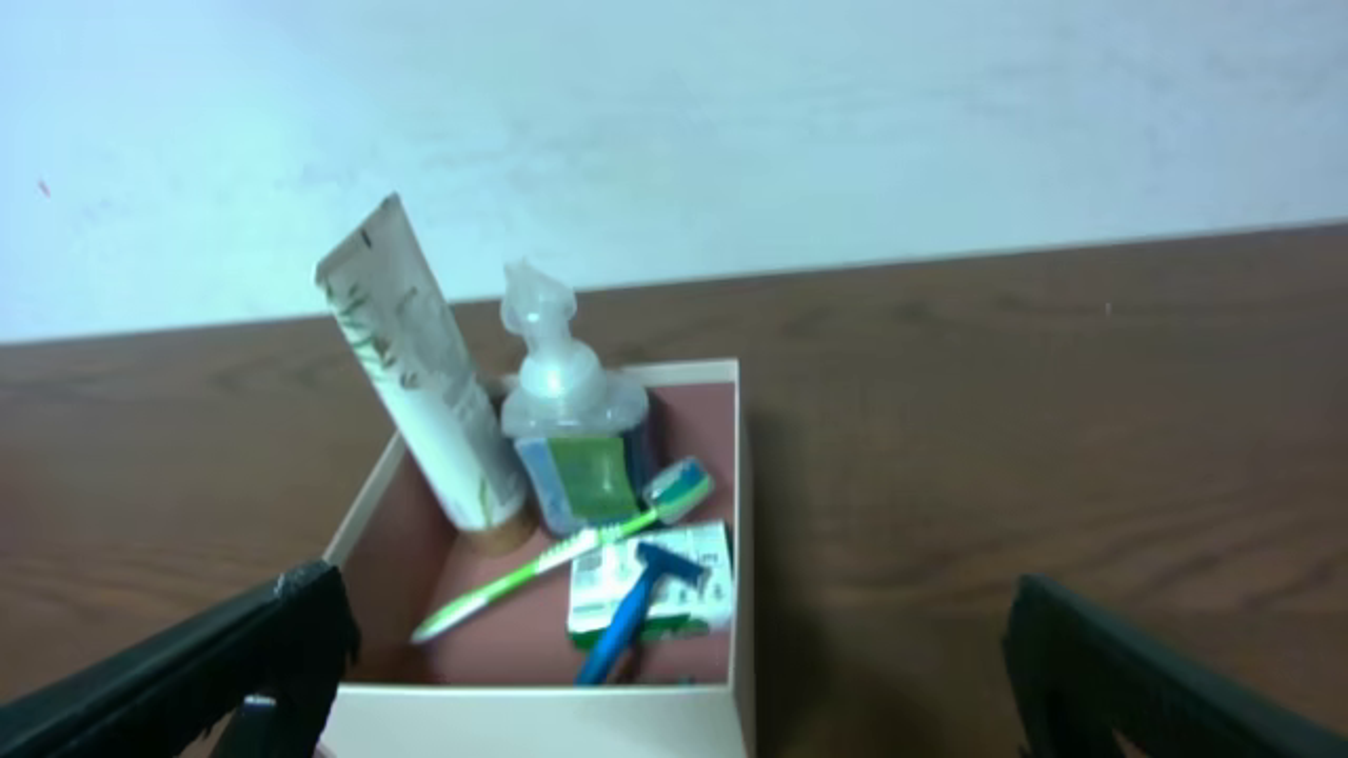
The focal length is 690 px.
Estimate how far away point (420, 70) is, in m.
0.543
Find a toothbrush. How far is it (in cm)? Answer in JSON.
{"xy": [677, 493], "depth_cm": 36.3}
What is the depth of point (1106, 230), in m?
0.573
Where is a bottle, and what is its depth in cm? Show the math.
Position in the image: (578, 407)
Edges: (508, 265), (623, 518)
Size in the image = sqrt((623 - 508)^2 + (518 - 265)^2) = 278 px
Physical size: about 14.8 cm
Depth = focal length * physical size / size in the image = 690 * 14.8 / 278 = 36.7 cm
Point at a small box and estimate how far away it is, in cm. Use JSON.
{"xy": [470, 695], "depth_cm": 24.4}
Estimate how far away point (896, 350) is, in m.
0.504
